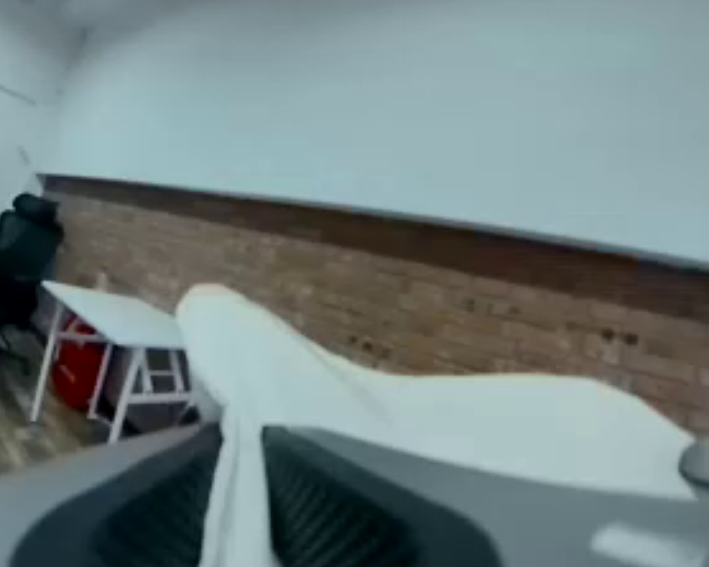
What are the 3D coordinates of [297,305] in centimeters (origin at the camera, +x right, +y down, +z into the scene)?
(-23.0, 9.1, 157.7)

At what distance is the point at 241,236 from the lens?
5.784 ft

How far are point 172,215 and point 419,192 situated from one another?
1.44 meters

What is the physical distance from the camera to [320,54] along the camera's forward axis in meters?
1.60

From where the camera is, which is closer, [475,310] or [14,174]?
[475,310]

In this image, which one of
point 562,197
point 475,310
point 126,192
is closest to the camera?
point 562,197

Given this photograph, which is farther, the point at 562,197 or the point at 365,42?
the point at 365,42

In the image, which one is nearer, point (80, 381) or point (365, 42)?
point (365, 42)

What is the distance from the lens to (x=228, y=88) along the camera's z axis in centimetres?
182.9

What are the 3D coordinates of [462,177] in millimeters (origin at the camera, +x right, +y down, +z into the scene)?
(362, -336, 1262)

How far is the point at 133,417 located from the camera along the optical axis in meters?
1.82

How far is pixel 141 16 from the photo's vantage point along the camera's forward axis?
2.53 metres

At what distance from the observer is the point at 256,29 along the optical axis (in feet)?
6.01

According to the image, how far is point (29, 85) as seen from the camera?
2.65 metres

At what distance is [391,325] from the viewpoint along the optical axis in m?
1.41

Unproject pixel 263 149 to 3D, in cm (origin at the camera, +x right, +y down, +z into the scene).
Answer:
(-38.9, -60.6, 163.3)

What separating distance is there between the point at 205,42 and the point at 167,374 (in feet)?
6.64

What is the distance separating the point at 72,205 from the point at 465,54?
308.5 centimetres

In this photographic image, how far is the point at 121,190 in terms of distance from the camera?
2313mm

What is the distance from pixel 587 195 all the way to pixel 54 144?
4.08 m

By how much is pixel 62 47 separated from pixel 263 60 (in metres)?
3.14

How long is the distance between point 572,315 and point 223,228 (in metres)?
1.51

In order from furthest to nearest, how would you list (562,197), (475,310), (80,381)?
1. (80,381)
2. (475,310)
3. (562,197)
